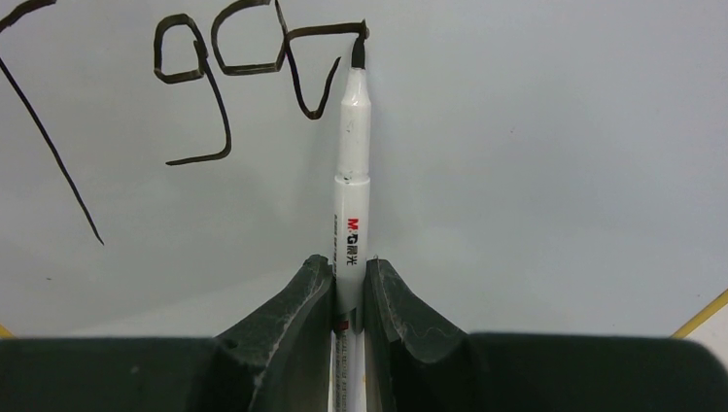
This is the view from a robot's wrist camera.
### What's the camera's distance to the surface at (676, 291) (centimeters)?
Roughly 18.8 cm.

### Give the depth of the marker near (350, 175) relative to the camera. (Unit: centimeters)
Somewhere near 11.6 cm.

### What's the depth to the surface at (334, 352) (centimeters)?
Somewhere near 13.5 cm.

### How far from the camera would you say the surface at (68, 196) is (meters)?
Roughly 0.142 m from the viewpoint.

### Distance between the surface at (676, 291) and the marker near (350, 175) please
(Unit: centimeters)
Somewhere around 16.7 cm.

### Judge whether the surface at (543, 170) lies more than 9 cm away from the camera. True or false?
true

